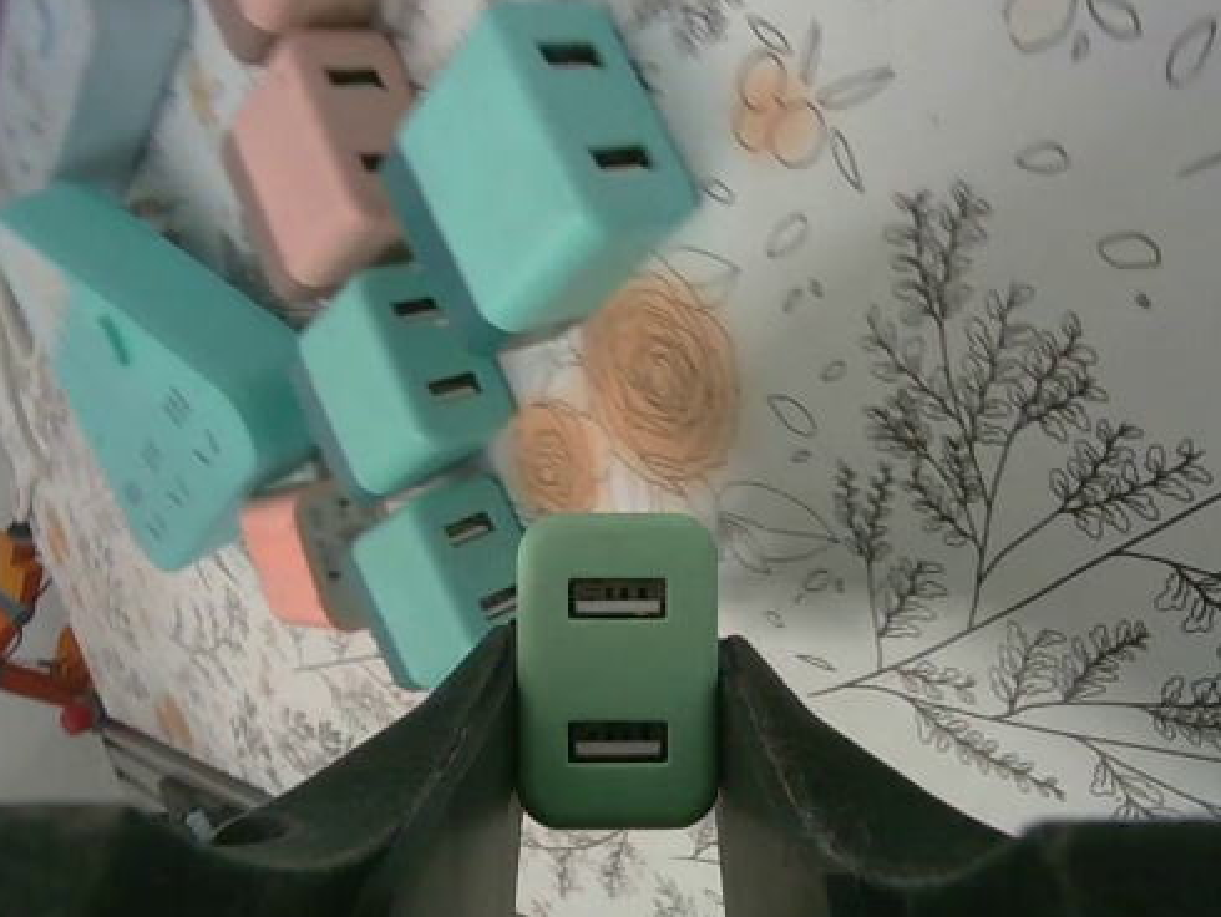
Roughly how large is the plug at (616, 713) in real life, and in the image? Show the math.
True size: about 4.0 cm
Edges: (616, 514), (616, 828)
Apparent size = 828 - 514 = 314 px
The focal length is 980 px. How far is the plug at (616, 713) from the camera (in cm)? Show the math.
Depth = focal length * true size / apparent size = 980 * 4.0 / 314 = 12.5 cm
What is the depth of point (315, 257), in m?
0.204
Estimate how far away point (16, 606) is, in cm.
78.5
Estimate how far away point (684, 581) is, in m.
0.124
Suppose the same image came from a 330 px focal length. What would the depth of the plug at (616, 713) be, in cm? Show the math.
Depth = focal length * true size / apparent size = 330 * 4.0 / 314 = 4.2 cm
